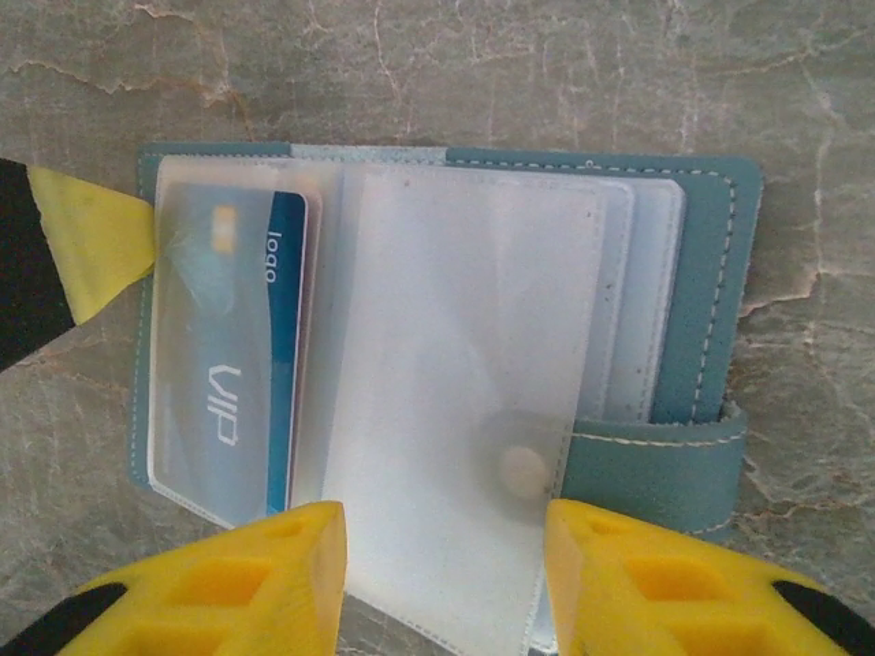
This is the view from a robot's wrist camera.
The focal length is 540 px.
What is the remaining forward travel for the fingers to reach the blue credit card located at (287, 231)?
4.7 cm in the pointing direction.
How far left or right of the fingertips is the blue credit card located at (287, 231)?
Maybe 3.5 cm left.
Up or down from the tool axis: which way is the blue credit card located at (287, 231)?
You'd move up.
